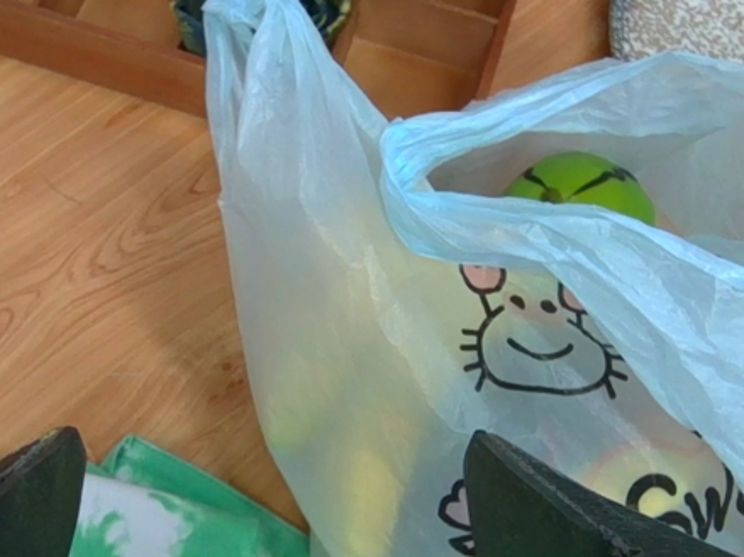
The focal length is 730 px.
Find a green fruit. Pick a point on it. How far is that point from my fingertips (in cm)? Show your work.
Where the fingertips would meet: pixel (272, 450), depth: about 14.9 cm
Green fruit: pixel (582, 185), depth: about 35.2 cm
Forward = object depth - fingertip depth = 35.2 - 14.9 = 20.3 cm
Right of the fingertips: about 14.8 cm
Down from the fingertips: about -10.3 cm
Straight-line distance = sqrt(forward^2 + right^2 + down^2) = sqrt(20.3^2 + 14.8^2 + (-10.3)^2) = 27.2 cm
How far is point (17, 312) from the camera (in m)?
0.41
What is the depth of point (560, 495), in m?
0.11
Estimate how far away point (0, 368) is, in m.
0.40
